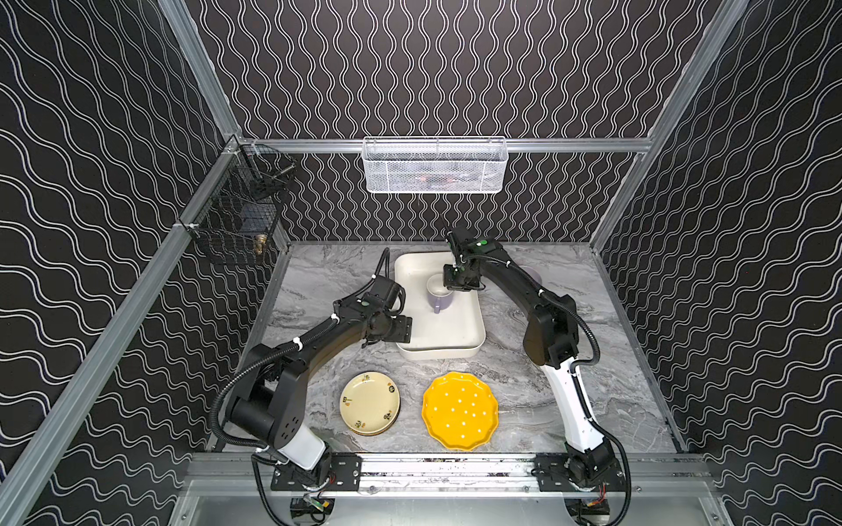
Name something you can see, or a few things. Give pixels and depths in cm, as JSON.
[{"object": "yellow dotted scalloped plate", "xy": [463, 399], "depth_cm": 85.9}, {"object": "cream plate with characters", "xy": [368, 393], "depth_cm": 85.5}]
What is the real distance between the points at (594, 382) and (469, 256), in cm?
52.2
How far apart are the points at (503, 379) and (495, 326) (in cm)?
17.1
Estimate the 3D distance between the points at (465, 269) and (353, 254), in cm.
56.1
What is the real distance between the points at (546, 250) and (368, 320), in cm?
82.6
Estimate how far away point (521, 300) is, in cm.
64.3
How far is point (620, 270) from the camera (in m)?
1.12
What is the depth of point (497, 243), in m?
0.75
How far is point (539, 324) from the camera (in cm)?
59.5
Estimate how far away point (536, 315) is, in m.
0.59
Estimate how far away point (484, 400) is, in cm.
85.9
